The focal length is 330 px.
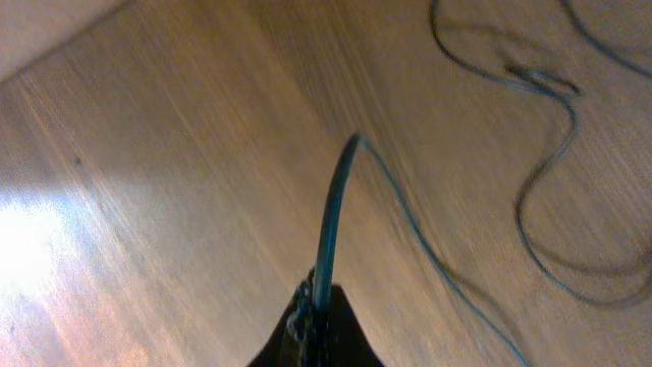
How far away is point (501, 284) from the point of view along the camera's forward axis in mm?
282

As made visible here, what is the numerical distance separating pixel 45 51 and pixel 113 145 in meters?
0.10

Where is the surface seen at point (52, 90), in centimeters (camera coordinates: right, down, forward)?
(-23.6, -8.1, 28.2)

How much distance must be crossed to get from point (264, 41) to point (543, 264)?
0.31 metres

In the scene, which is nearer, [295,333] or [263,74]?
[295,333]

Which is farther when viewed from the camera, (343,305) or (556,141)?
(556,141)

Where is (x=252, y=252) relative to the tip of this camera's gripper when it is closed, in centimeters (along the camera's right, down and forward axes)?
(-6.3, 2.4, 18.7)

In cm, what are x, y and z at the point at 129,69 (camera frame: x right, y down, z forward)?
(-16.9, -9.8, 28.1)

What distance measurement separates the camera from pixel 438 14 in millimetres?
282

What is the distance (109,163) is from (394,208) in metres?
0.25

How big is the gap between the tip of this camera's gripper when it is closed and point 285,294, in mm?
199

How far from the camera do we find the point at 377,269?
11.10 inches

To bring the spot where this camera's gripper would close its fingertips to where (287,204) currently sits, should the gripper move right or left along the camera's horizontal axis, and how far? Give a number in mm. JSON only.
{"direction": "left", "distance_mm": 32}

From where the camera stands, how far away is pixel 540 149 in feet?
0.93

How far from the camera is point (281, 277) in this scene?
282mm

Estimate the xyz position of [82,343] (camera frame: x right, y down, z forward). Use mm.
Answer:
(-212, 137, 283)

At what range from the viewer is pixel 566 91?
0.28 meters

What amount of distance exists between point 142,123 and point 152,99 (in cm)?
2.3

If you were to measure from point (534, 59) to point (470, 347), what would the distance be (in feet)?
0.83

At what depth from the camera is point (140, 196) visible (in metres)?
0.28

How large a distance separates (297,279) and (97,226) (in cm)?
17.9

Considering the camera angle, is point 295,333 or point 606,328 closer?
point 295,333

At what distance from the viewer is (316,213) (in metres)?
0.28

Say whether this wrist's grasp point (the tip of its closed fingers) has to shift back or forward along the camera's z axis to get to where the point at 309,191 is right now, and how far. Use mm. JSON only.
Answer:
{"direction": "forward", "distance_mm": 187}

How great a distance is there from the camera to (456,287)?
11.10 inches
